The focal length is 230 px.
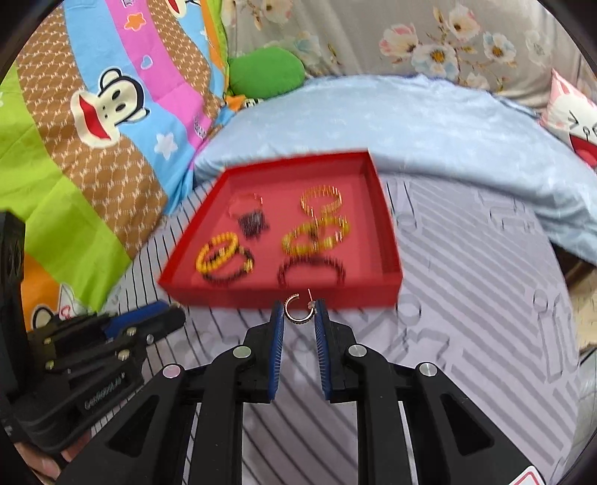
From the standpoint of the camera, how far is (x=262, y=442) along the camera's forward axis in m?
0.14

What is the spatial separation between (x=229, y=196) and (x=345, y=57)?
91.9 centimetres

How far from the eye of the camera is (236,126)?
573mm

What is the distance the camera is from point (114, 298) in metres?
0.28

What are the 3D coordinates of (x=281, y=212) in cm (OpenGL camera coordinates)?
(-2.5, 5.5, -32.6)

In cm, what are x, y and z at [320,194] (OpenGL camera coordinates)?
(3.1, 8.5, -33.7)

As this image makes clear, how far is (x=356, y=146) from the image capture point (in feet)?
1.18

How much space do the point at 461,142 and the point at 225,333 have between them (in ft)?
1.62

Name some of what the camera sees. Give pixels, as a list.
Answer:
- colourful cartoon blanket [93,130]
- red tray [284,295]

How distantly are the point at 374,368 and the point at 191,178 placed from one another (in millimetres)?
526

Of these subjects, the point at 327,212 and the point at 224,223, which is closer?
the point at 327,212

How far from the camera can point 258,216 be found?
0.31 meters

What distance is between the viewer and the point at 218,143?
502 mm

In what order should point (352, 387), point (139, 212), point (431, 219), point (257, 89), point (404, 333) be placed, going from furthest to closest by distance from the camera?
point (257, 89) > point (139, 212) > point (431, 219) > point (404, 333) > point (352, 387)

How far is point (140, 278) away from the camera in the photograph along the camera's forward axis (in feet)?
0.97

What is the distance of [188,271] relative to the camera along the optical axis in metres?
0.27

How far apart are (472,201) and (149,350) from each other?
478mm

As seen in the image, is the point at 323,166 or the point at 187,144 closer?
the point at 323,166
